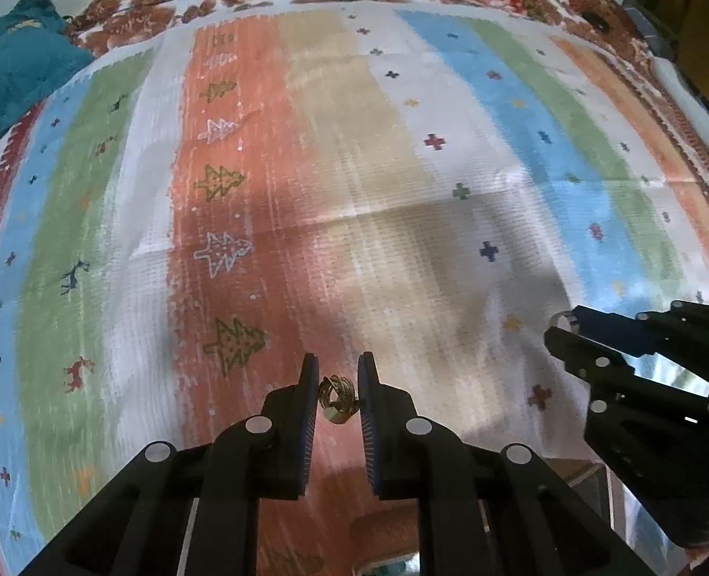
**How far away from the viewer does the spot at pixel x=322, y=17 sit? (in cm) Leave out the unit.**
35.7

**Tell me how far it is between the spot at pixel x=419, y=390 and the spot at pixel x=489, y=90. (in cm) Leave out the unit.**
33.8

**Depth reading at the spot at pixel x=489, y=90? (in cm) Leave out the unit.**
31.1

